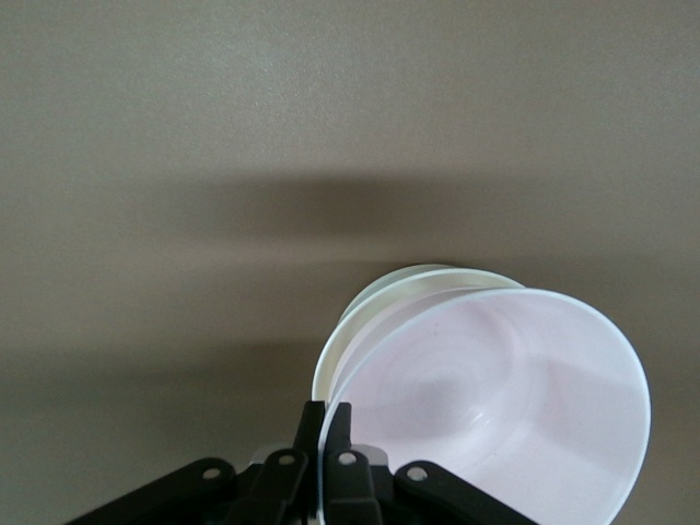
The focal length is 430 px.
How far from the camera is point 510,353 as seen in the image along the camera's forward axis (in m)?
0.201

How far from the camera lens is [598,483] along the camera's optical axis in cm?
16.4

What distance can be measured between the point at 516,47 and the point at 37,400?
11.37 inches

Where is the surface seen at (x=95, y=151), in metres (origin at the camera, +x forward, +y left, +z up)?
(0.182, 0.112, 0.050)

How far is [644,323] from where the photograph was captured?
0.237m

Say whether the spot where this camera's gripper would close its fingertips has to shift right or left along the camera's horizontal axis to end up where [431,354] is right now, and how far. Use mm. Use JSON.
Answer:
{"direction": "right", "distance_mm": 48}

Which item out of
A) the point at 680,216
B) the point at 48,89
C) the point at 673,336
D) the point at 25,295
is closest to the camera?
the point at 48,89

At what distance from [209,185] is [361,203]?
0.070 metres

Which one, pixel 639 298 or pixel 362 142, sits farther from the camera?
pixel 639 298

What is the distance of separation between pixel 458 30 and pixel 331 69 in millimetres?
57

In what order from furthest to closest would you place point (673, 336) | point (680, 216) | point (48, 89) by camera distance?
point (673, 336) → point (680, 216) → point (48, 89)

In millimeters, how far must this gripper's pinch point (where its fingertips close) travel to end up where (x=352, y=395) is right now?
38

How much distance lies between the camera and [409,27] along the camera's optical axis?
179mm

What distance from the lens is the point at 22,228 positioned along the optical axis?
0.620 feet

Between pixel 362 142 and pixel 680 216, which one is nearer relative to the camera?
pixel 362 142

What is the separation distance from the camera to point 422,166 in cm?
19.8

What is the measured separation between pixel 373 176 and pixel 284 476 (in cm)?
13.3

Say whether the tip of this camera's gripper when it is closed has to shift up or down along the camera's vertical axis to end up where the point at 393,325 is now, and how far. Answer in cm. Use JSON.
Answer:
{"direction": "up", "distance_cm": 4.2}

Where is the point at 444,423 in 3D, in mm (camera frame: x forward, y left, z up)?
(211, -45, -78)

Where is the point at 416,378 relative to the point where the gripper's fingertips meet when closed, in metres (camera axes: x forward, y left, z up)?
(0.043, -0.041, 0.008)

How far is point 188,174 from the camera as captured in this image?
0.620ft

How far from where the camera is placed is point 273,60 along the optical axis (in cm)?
17.8

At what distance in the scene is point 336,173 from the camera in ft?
0.640

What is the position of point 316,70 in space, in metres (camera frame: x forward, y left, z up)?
(0.181, 0.016, 0.084)

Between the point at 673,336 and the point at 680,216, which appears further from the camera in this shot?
the point at 673,336

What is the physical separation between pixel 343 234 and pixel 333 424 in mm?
93

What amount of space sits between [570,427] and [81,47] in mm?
256
